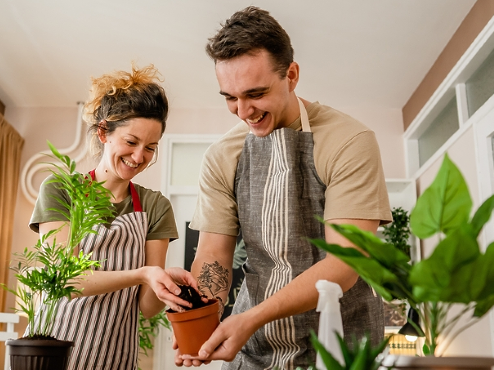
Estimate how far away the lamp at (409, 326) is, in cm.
332.2
